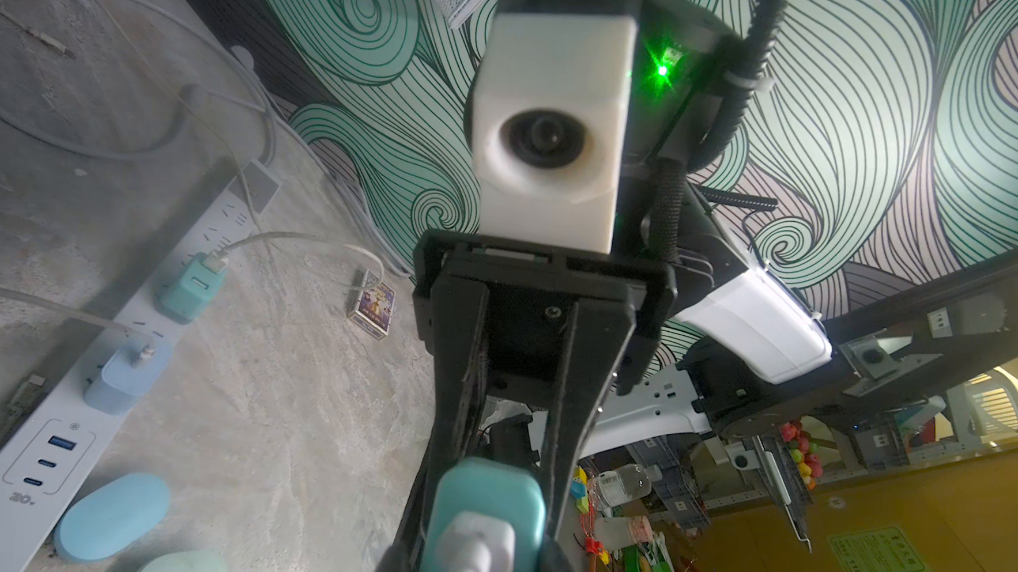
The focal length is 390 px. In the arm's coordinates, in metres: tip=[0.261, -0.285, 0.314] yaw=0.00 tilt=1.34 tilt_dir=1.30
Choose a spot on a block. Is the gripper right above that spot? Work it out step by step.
Block: at (445, 516)
Going straight down, the gripper lands at: (470, 554)
Offset right in the picture ≈ -0.011 m
Offset up in the picture ≈ 0.005 m
Picture right, in the arm's axes = (cos(yaw), sin(yaw)) = (cos(0.00), sin(0.00)) = (1.000, 0.000)
Picture up, in the arm's axes = (-sin(yaw), cos(yaw)) = (0.000, 1.000)
Move = offset right × picture right + offset up × picture up = -0.011 × (1.000, 0.000) + 0.005 × (0.000, 1.000) = (-0.011, 0.005) m
Target = tip + move = (0.261, -0.285) + (-0.011, 0.005) = (0.250, -0.280) m
Length of the move = √((-0.011)² + 0.005²) = 0.012 m
Lined up (within 0.02 m)? 0.012 < 0.02, so yes
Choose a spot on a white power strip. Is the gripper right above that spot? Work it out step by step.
White power strip: at (44, 461)
Going straight down, the gripper lands at: (470, 554)
Offset right in the picture ≈ -0.083 m
Offset up in the picture ≈ 0.081 m
Picture right, in the arm's axes = (cos(yaw), sin(yaw)) = (cos(0.00), sin(0.00)) = (1.000, 0.000)
Picture up, in the arm's axes = (-sin(yaw), cos(yaw)) = (0.000, 1.000)
Move = offset right × picture right + offset up × picture up = -0.083 × (1.000, 0.000) + 0.081 × (0.000, 1.000) = (-0.083, 0.081) m
Target = tip + move = (0.261, -0.285) + (-0.083, 0.081) = (0.178, -0.204) m
Length of the move = √((-0.083)² + 0.081²) = 0.116 m
Lined up (within 0.02 m)? 0.116 ≥ 0.02, so no
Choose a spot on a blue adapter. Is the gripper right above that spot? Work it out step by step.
Blue adapter: at (128, 377)
Going straight down, the gripper lands at: (470, 554)
Offset right in the picture ≈ -0.073 m
Offset up in the picture ≈ 0.125 m
Picture right, in the arm's axes = (cos(yaw), sin(yaw)) = (cos(0.00), sin(0.00)) = (1.000, 0.000)
Picture up, in the arm's axes = (-sin(yaw), cos(yaw)) = (0.000, 1.000)
Move = offset right × picture right + offset up × picture up = -0.073 × (1.000, 0.000) + 0.125 × (0.000, 1.000) = (-0.073, 0.125) m
Target = tip + move = (0.261, -0.285) + (-0.073, 0.125) = (0.188, -0.160) m
Length of the move = √((-0.073)² + 0.125²) = 0.145 m
Lined up (within 0.02 m)? 0.145 ≥ 0.02, so no
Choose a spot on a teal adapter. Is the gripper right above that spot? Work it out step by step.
Teal adapter: at (191, 291)
Going straight down, the gripper lands at: (470, 554)
Offset right in the picture ≈ -0.071 m
Offset up in the picture ≈ 0.204 m
Picture right, in the arm's axes = (cos(yaw), sin(yaw)) = (cos(0.00), sin(0.00)) = (1.000, 0.000)
Picture up, in the arm's axes = (-sin(yaw), cos(yaw)) = (0.000, 1.000)
Move = offset right × picture right + offset up × picture up = -0.071 × (1.000, 0.000) + 0.204 × (0.000, 1.000) = (-0.071, 0.204) m
Target = tip + move = (0.261, -0.285) + (-0.071, 0.204) = (0.190, -0.081) m
Length of the move = √((-0.071)² + 0.204²) = 0.216 m
Lined up (within 0.02 m)? 0.216 ≥ 0.02, so no
